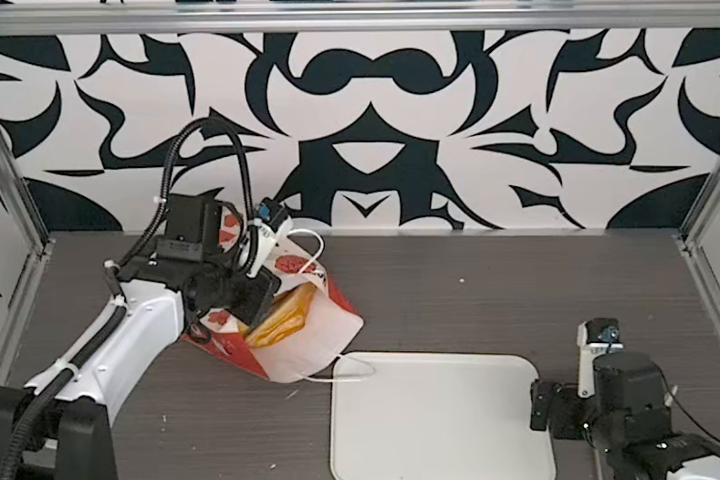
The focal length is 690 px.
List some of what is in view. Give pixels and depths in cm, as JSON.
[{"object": "white plastic tray", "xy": [458, 425], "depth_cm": 98.1}]
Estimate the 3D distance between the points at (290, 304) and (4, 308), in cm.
53.4
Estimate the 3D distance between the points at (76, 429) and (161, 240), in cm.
29.7
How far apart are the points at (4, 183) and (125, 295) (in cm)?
66.1
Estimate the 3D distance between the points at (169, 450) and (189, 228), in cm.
38.0
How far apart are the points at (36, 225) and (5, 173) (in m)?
0.123
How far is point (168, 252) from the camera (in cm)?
74.2
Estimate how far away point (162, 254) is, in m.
0.743
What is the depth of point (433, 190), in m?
1.210
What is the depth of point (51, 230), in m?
1.279
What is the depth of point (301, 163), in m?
1.164
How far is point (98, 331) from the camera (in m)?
0.586
